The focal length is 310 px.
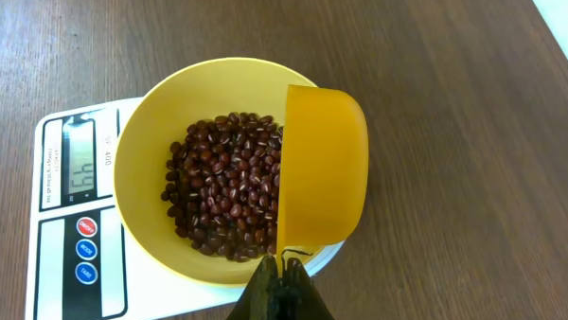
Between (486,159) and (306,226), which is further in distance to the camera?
(486,159)

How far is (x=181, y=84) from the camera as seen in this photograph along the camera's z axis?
0.562ft

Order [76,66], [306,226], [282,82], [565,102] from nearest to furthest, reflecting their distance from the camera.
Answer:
[306,226] → [282,82] → [76,66] → [565,102]

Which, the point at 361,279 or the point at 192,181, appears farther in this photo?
the point at 361,279

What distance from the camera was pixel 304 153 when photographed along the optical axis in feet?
0.343

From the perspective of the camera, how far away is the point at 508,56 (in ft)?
1.010

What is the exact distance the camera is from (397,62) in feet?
0.957

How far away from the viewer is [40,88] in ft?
0.816

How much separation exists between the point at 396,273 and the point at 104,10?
13.25 inches

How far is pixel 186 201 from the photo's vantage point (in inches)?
7.13

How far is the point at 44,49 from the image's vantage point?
261 mm

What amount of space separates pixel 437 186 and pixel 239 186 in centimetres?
16.8

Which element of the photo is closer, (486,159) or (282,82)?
(282,82)

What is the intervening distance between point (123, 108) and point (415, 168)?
9.19 inches

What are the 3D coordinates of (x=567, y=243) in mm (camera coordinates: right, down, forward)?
(228, 67, 244)

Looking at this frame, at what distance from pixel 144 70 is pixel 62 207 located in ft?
0.418

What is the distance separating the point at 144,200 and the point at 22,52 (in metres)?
0.210

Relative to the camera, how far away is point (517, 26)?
32.4 cm

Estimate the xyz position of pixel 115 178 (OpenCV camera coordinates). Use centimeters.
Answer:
(-8.0, 0.9, 14.5)

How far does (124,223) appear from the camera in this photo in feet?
0.450

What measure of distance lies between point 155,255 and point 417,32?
309mm

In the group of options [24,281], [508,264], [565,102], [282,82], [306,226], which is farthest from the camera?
[565,102]

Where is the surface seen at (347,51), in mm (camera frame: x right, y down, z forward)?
(61, -103, 291)
